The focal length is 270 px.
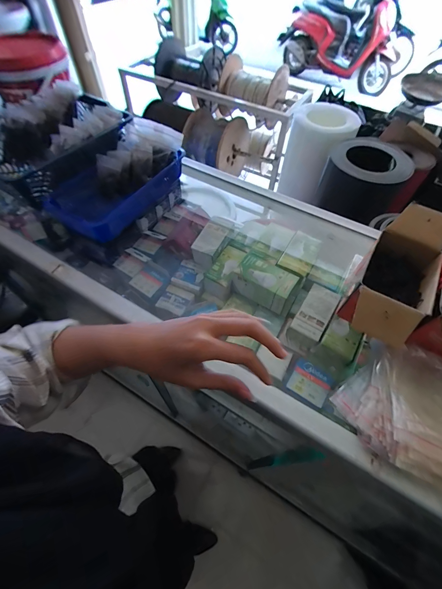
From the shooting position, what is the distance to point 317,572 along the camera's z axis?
1.234 m

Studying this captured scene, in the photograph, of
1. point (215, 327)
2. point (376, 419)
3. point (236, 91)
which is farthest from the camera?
point (236, 91)

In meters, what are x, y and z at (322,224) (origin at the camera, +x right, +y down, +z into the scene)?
(0.218, -0.149, 0.577)

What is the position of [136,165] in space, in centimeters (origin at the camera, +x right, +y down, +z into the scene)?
(-15.6, -23.9, 49.9)

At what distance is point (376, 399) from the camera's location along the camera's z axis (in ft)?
1.035

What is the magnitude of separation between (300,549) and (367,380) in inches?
60.39

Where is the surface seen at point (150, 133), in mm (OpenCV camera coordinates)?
(-140, -321, 538)

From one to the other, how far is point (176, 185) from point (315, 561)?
172.6cm

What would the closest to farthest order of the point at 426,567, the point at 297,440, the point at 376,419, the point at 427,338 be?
the point at 376,419, the point at 427,338, the point at 297,440, the point at 426,567

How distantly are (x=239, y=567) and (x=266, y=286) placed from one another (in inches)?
67.85

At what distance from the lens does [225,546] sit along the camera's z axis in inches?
58.61

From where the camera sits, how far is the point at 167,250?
1.988 ft

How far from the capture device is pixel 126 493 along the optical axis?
42.5 cm

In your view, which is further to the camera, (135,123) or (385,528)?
(385,528)

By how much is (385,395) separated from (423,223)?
0.813ft

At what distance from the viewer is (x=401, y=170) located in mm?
735

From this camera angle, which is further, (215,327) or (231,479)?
(231,479)

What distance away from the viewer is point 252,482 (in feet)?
5.077

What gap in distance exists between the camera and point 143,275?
1.888 ft

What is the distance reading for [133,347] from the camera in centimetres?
25.7

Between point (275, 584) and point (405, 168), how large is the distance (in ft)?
6.120

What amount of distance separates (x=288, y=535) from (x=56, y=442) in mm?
1684

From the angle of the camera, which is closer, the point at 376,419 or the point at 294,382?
the point at 376,419
